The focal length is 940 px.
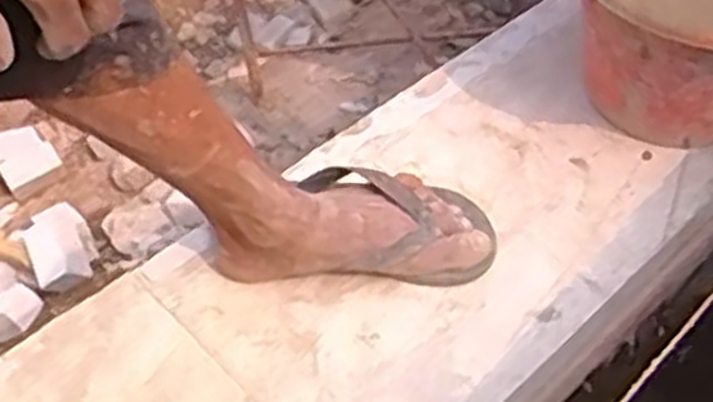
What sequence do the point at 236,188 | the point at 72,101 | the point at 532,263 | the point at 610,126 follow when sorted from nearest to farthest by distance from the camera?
the point at 72,101 → the point at 236,188 → the point at 532,263 → the point at 610,126

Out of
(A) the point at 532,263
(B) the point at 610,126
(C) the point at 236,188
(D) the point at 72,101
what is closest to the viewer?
(D) the point at 72,101

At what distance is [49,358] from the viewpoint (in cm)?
78.1

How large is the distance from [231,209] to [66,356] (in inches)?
6.97

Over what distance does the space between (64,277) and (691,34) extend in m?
2.347

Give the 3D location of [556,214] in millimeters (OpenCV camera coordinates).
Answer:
(181, 12, 842)

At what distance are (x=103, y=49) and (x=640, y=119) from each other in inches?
20.63

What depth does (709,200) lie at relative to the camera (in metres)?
0.834

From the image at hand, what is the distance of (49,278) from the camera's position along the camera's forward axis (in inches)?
109.32

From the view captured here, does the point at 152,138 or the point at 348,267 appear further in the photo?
the point at 348,267

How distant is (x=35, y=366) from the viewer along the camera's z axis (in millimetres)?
777

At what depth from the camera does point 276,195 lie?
0.739m

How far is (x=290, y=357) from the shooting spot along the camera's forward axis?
0.776 meters

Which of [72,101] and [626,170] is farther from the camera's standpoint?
[626,170]

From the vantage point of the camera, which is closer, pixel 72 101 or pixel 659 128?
pixel 72 101

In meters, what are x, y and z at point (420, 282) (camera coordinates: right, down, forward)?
(0.056, 0.068, 0.811)

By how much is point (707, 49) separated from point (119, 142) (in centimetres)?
45.8

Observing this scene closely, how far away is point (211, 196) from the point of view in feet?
2.401

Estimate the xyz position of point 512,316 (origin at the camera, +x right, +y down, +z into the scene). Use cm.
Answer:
(13.1, 9.5, 79.0)

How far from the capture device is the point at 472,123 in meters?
0.926

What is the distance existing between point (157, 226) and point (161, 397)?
2133mm

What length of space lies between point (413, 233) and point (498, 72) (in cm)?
26.4

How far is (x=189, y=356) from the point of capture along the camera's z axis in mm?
778
